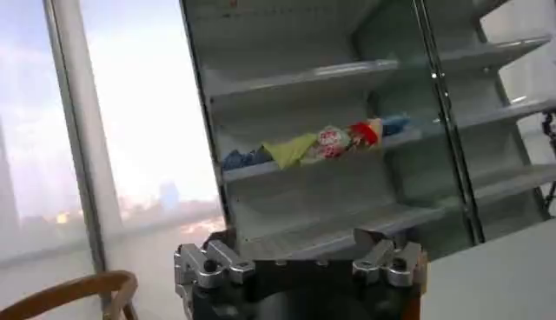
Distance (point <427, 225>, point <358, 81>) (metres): 0.79
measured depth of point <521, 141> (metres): 1.77
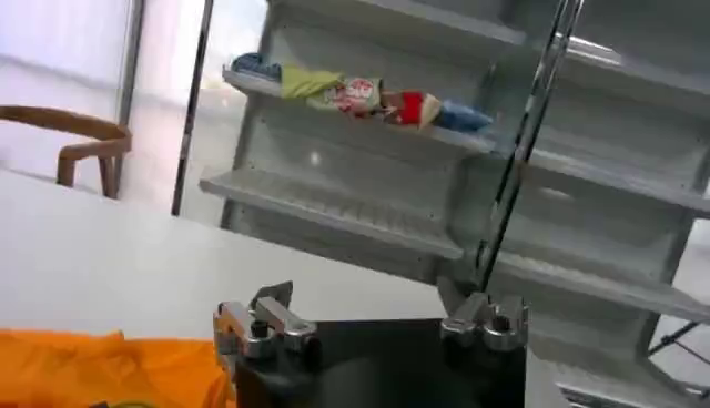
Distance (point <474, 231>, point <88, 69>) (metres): 1.95
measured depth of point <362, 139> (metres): 1.50
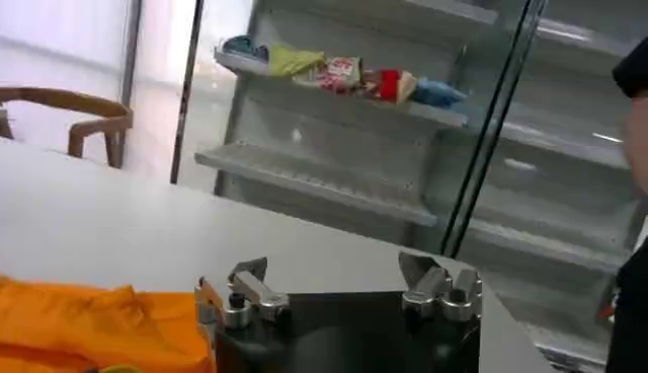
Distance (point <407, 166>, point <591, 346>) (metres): 1.02
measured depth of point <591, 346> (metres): 1.32
